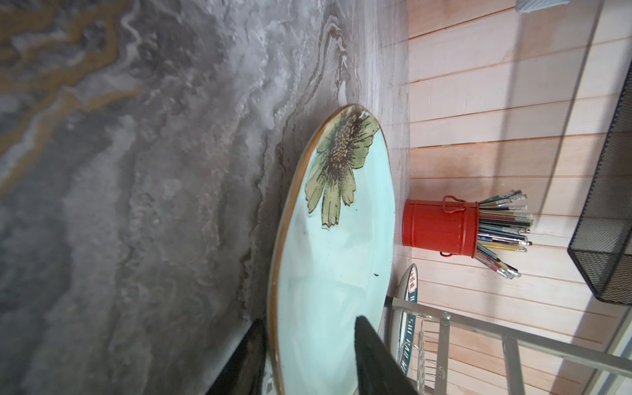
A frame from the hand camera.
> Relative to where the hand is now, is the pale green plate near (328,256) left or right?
right
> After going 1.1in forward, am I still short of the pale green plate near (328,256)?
yes
